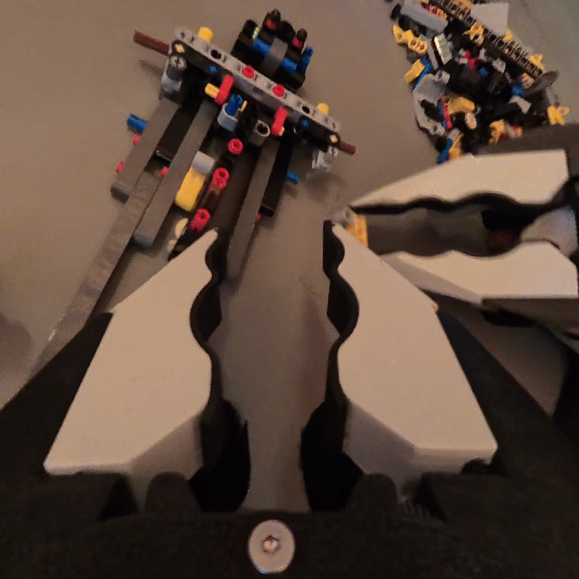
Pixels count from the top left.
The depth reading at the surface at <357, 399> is 0.074 metres.
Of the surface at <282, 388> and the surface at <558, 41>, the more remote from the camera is the surface at <558, 41>.
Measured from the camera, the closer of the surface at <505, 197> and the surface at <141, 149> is the surface at <141, 149>.
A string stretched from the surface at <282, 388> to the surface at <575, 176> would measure 0.168 metres.
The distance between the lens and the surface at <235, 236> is 0.176 metres.
